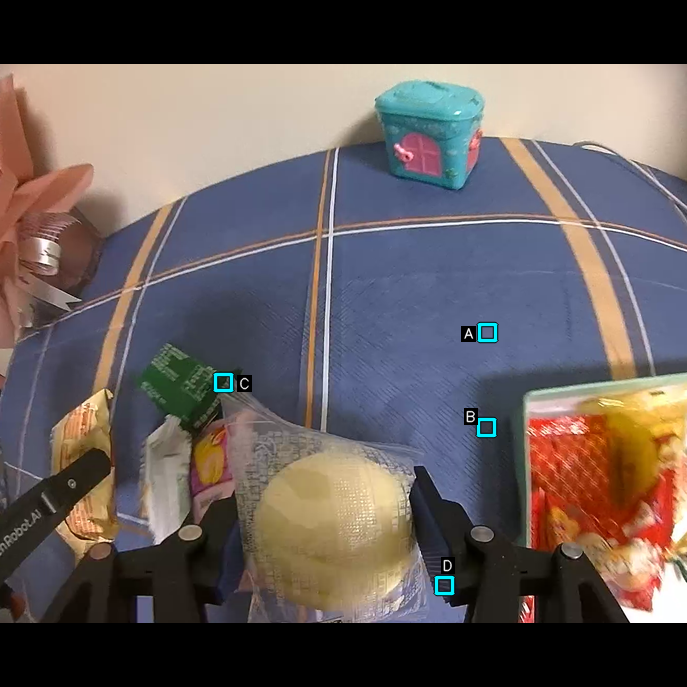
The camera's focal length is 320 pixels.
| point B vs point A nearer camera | Point B |
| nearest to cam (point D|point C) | Point D |
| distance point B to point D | 0.114 m |
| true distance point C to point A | 0.167 m |
